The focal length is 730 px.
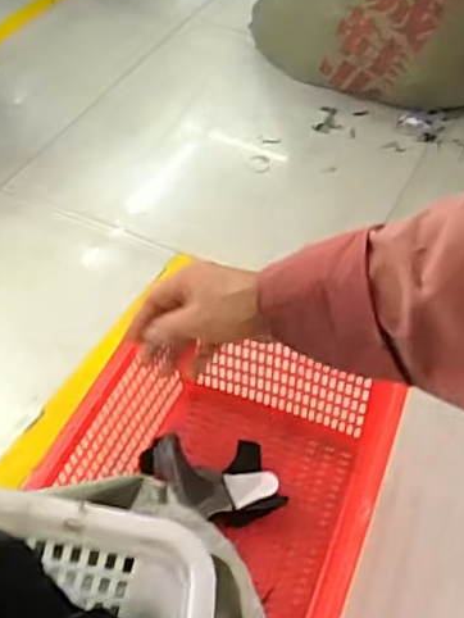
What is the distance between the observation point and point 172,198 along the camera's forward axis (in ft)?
5.425

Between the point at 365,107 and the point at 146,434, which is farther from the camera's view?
the point at 365,107

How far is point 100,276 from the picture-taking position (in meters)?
1.415

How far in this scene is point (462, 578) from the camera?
1.082 metres

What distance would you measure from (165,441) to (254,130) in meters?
0.872

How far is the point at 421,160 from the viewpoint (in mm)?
1628

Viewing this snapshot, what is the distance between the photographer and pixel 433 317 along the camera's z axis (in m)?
0.460

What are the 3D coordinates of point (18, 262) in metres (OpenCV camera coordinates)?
(-0.405, -0.092, 1.442)

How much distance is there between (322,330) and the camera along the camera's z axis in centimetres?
52.4

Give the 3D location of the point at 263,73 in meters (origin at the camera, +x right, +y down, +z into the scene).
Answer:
(0.079, -0.585, 1.786)

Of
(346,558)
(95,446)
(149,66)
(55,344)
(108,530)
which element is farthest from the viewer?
(149,66)

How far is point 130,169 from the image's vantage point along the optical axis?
65.47 inches

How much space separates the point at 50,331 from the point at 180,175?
500 millimetres

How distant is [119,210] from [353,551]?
0.973m

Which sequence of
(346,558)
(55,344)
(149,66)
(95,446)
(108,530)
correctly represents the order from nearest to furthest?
(108,530) < (346,558) < (95,446) < (55,344) < (149,66)

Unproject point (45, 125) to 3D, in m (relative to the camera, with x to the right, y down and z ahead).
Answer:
(-0.441, -0.440, 1.770)

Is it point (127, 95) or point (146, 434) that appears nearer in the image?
point (146, 434)

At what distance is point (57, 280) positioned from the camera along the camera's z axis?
4.674 ft

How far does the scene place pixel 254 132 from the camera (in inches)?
66.98

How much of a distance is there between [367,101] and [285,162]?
0.284 metres

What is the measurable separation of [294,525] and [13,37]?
1.421 m

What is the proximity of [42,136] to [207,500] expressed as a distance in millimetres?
1024

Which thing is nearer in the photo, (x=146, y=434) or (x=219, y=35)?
(x=146, y=434)
